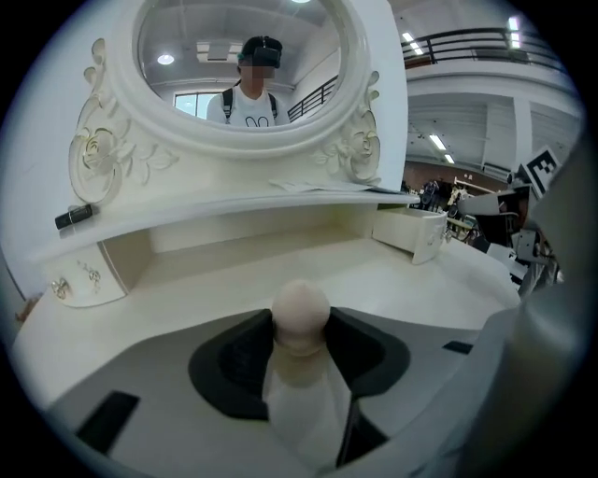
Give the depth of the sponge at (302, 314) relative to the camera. Estimated at 8.4 cm.
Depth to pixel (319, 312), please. It's 8.5 cm away.
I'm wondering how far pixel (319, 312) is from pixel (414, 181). Estimated: 611.3 cm.
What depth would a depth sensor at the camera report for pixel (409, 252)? It's roughly 21.4 cm from the lens.
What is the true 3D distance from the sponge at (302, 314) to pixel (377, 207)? The distance is about 24.3 cm.
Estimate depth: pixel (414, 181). The camera is 404.4 cm from pixel (414, 181).
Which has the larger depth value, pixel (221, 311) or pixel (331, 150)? Pixel (331, 150), it's more distant.
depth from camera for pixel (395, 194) I'd say 24.2 cm.
